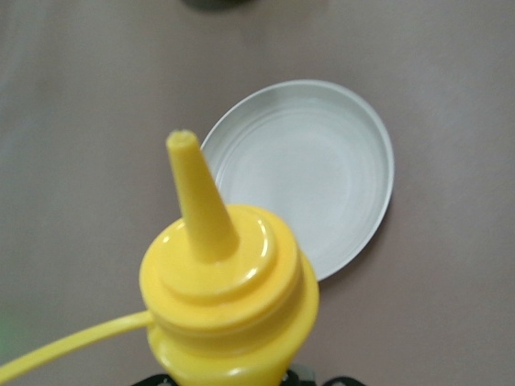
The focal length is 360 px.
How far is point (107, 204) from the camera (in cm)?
41.9
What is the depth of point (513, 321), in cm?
25.0
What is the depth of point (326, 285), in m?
0.303
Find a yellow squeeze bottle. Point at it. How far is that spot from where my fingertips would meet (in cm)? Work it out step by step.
Where the fingertips would meet: at (264, 350), depth ~ 16.4 cm
Yellow squeeze bottle: at (229, 286), depth ~ 8.0 cm
Ahead = object depth - fingertip depth = 8.0 - 16.4 = -8.4 cm
Right of the fingertips ~ -0.2 cm
Down from the fingertips ~ -4.5 cm
Total distance = sqrt(ahead**2 + right**2 + down**2) = sqrt((-8.4)**2 + (-0.2)**2 + (-4.5)**2) = 9.5 cm
